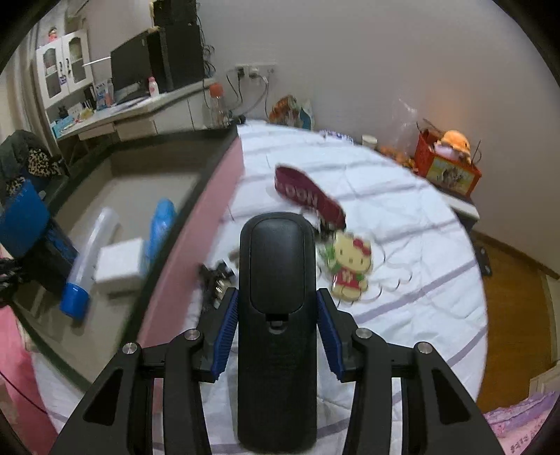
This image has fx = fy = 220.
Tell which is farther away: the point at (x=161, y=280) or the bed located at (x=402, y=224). The bed located at (x=402, y=224), it's more distant.
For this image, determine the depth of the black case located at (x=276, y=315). Approximately 105 mm.
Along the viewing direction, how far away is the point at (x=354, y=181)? Estimated at 244 mm.
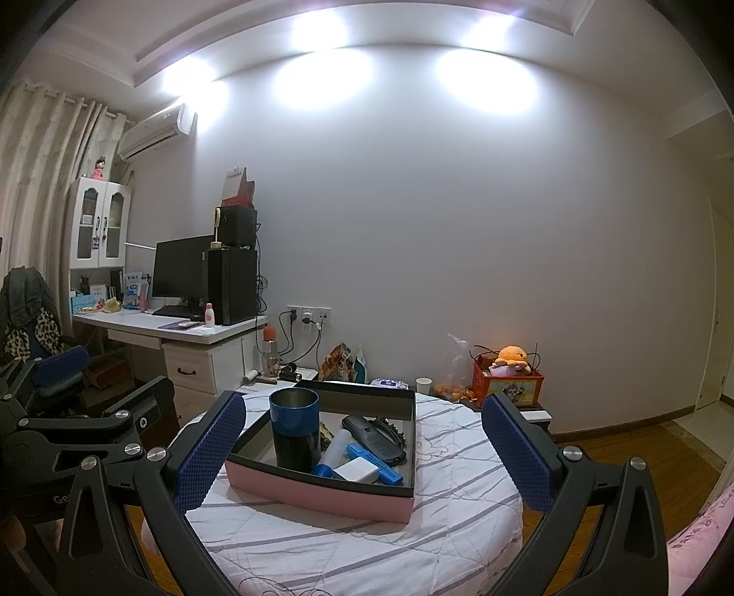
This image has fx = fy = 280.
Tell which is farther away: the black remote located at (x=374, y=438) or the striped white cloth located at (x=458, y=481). The black remote, it's more distant.
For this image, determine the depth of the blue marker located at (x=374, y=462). Approximately 357 mm.
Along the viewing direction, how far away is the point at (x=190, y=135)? Estimated at 1469 mm.
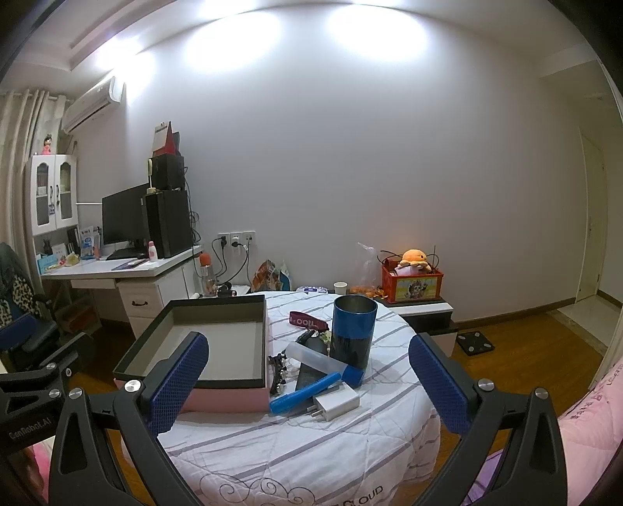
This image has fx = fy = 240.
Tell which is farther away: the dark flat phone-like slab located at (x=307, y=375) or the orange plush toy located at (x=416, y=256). The orange plush toy, it's more distant.
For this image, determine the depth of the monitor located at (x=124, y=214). Approximately 1247 mm.
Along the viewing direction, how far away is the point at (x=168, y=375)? Estimated at 72 mm.
